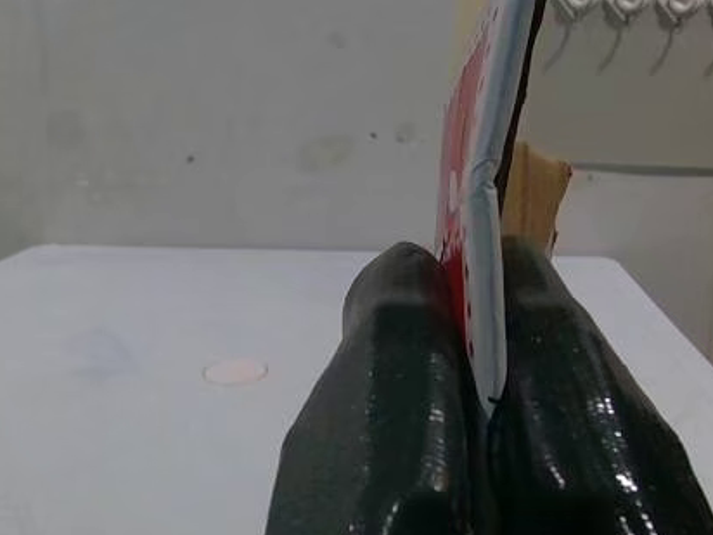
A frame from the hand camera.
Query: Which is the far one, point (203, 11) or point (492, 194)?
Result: point (203, 11)
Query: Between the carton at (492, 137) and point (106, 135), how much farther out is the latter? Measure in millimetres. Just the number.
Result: 833
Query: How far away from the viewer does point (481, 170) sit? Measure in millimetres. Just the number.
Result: 68
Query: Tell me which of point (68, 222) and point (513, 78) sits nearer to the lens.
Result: point (513, 78)
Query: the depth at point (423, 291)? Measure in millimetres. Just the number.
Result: 73
